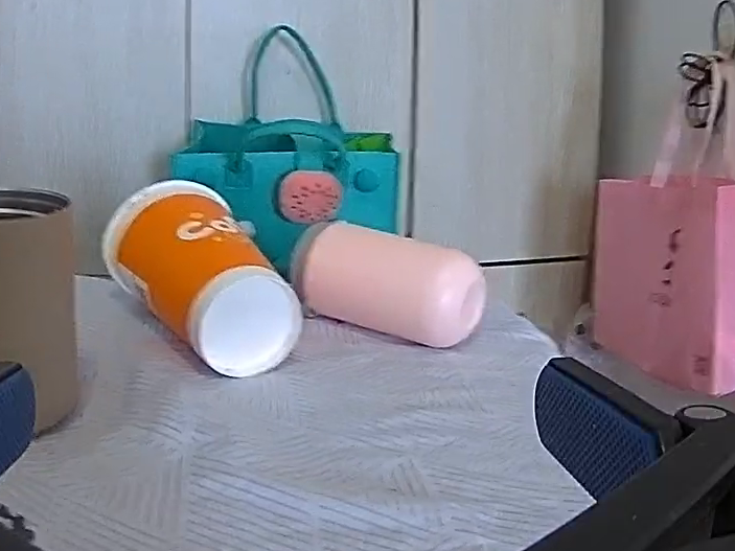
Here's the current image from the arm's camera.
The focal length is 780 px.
Input: For someone facing the camera, would it be right to tell them the orange cup at (177, 248) is on their left compared to the pink cup at (380, 281)?
Output: no
Input: To set a cup at the far left of the pair in the image, next to which object should it go, the pink cup at (380, 281) or the orange cup at (177, 248)?
Output: the orange cup
